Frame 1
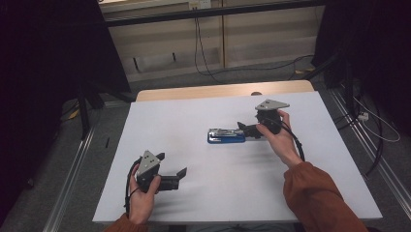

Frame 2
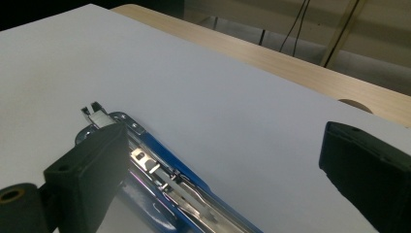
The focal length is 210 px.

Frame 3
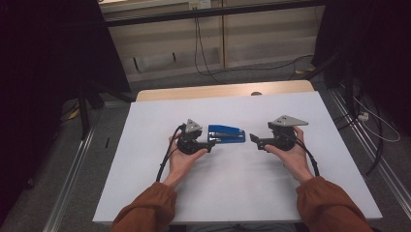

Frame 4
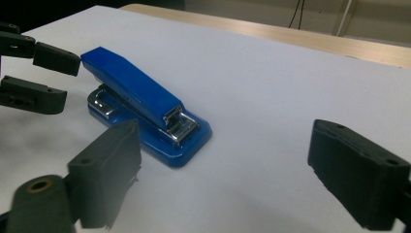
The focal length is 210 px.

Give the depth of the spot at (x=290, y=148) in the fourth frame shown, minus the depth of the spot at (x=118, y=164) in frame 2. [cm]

9.1 centimeters

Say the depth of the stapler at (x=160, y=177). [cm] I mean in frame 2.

15.0 centimeters

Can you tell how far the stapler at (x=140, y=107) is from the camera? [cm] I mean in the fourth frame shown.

16.7 centimeters

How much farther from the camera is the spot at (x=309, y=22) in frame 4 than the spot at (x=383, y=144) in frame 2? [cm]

117.0 centimeters

